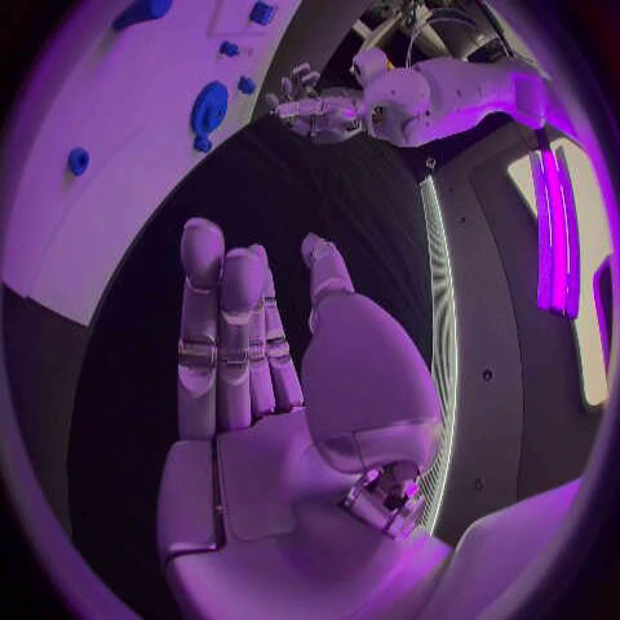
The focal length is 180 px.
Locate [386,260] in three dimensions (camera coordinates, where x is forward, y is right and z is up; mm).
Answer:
(1154, 579, 289)

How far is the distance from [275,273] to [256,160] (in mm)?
464

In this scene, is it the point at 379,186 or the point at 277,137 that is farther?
the point at 379,186

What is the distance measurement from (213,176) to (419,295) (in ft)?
5.495

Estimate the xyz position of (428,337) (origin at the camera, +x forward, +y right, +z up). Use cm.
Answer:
(140.7, 115.5, -20.8)

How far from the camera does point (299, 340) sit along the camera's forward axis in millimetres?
695

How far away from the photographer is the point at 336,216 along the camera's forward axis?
921 millimetres

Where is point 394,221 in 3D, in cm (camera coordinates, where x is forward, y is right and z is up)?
(133.9, 77.4, 62.5)

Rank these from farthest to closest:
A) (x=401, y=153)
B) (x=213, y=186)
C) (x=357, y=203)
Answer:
(x=401, y=153) → (x=357, y=203) → (x=213, y=186)

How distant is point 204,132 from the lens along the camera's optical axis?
0.159 metres

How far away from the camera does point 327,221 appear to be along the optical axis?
0.875 m

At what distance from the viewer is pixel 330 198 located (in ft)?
3.002

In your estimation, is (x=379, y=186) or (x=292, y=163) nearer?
(x=292, y=163)

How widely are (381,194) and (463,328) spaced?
1.382 meters

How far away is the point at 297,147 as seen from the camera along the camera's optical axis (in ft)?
2.775

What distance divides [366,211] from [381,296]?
1.616ft

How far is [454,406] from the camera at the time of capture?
4.067ft

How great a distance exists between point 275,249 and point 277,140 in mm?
557

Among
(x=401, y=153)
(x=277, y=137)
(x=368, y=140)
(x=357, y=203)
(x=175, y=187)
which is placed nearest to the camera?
(x=175, y=187)

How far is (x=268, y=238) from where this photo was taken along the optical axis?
2.218 feet

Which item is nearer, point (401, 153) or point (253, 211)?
point (253, 211)

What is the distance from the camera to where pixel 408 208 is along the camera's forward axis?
1621mm

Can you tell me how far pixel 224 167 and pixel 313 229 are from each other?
47.1 centimetres
